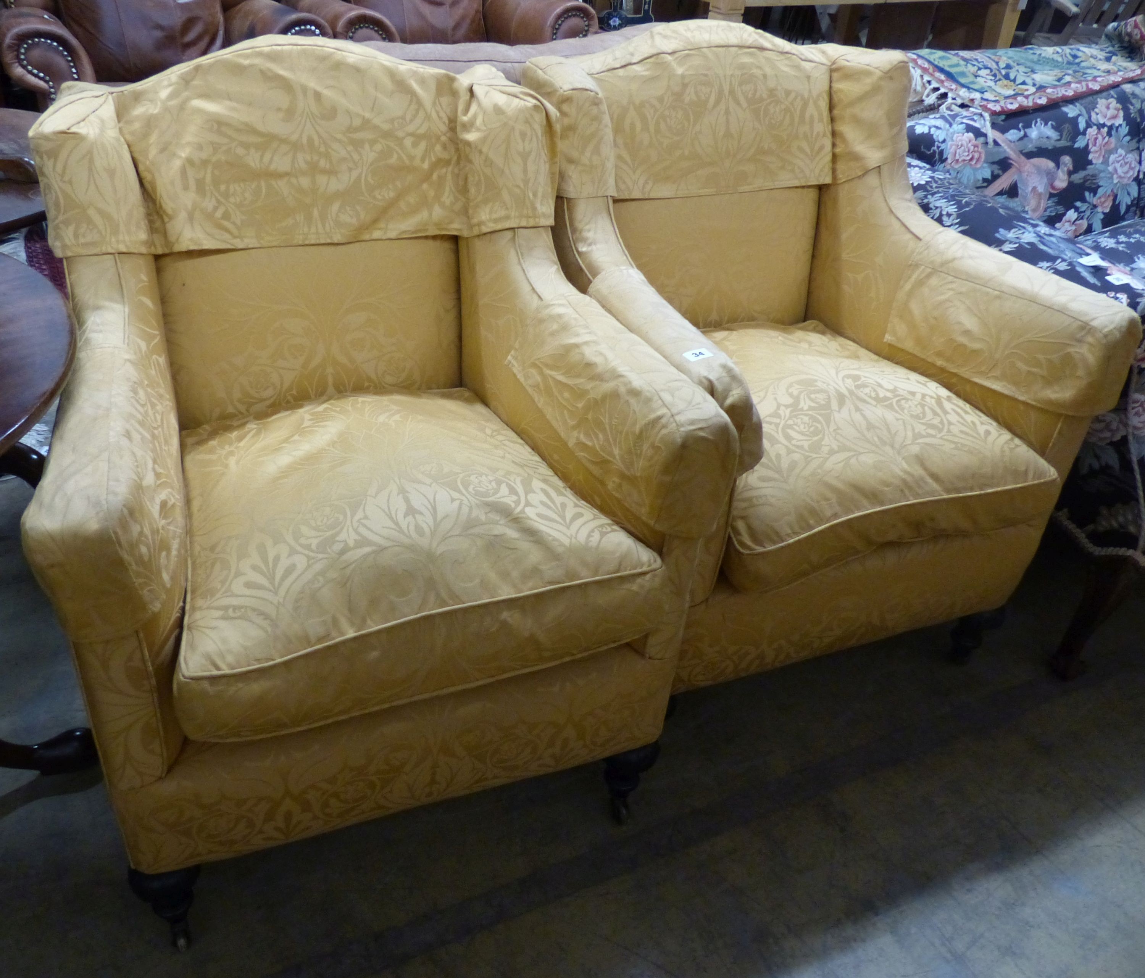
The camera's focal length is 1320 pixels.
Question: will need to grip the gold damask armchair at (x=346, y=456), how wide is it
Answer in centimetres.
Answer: Maybe 83.5 cm.

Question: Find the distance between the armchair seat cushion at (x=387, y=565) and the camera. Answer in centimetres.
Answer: Around 147.9 cm.

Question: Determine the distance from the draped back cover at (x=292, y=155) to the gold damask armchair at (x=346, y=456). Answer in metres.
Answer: That's roughly 0.419 m.

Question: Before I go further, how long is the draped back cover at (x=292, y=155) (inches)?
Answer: Around 26.6 in long.

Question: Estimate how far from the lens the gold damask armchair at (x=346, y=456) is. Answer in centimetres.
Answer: Depth: 163.8 cm.

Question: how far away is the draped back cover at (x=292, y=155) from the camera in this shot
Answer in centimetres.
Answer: Estimated at 173.3 cm.

